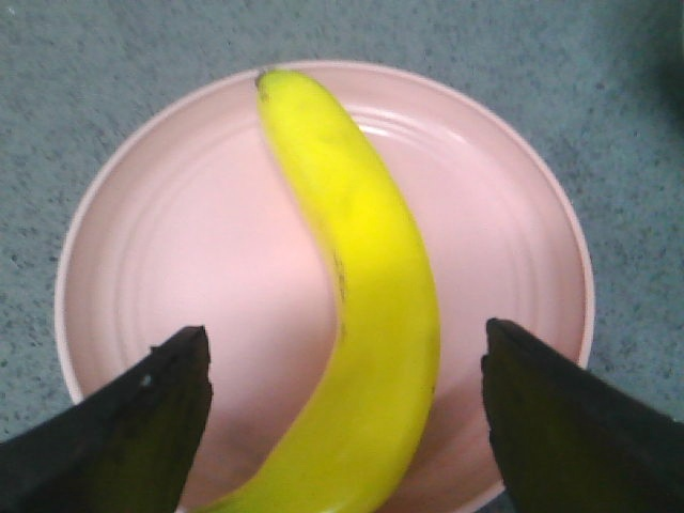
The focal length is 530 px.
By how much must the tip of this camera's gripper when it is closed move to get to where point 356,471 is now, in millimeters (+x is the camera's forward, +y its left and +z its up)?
(35, -4, -34)

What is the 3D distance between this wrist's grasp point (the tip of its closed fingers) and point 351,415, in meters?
0.047

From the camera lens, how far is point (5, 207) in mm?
236

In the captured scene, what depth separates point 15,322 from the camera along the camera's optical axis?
214mm

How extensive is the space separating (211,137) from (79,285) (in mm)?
87

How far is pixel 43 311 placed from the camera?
217 mm

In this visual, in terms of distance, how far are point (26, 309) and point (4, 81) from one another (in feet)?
0.417

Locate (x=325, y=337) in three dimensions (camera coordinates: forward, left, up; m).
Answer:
(0.212, 0.007, -0.041)

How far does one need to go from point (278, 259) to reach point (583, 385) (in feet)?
0.514

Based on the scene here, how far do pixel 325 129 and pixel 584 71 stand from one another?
0.170 meters

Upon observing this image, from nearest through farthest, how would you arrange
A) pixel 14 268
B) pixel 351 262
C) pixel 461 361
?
1. pixel 351 262
2. pixel 461 361
3. pixel 14 268

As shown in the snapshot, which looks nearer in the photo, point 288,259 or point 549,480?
point 549,480

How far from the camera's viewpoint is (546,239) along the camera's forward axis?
0.703 feet

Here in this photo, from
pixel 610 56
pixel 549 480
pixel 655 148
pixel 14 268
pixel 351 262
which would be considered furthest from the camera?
pixel 610 56

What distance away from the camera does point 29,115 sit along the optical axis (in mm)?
260

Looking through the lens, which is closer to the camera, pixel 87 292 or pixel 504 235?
pixel 87 292

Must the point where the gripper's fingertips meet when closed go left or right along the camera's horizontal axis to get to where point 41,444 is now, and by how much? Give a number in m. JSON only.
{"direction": "left", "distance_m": 0.037}

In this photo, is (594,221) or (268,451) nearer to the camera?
(268,451)

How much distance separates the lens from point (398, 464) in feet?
0.516

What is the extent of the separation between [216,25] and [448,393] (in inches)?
9.10

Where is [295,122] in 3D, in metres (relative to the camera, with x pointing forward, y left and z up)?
(0.211, 0.019, 0.045)

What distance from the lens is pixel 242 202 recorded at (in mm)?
236

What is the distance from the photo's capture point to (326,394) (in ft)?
0.543

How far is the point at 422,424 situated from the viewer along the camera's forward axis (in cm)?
16.5

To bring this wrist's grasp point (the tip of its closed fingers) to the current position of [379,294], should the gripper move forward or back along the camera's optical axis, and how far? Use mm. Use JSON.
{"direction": "forward", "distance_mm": 59}

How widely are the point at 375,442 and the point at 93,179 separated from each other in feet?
0.581

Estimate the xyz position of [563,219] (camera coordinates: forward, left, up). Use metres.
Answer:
(0.216, -0.090, 0.006)
